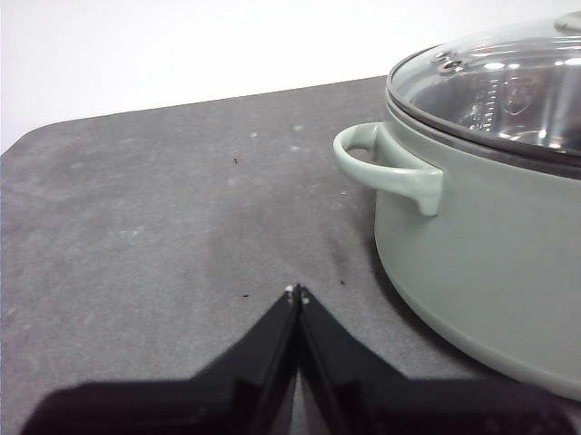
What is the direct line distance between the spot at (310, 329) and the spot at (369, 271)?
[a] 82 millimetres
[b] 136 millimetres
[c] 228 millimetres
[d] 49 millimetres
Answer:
[c] 228 millimetres
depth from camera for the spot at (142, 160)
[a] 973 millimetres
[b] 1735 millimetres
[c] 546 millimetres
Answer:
[c] 546 millimetres
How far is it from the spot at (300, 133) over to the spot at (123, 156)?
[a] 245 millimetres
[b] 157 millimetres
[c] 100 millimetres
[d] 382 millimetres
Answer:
[a] 245 millimetres
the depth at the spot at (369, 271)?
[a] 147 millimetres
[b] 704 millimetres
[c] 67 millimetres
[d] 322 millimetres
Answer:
[d] 322 millimetres
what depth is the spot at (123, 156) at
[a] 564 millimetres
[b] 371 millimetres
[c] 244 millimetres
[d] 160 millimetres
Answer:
[a] 564 millimetres
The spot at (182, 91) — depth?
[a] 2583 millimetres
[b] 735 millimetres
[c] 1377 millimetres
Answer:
[b] 735 millimetres
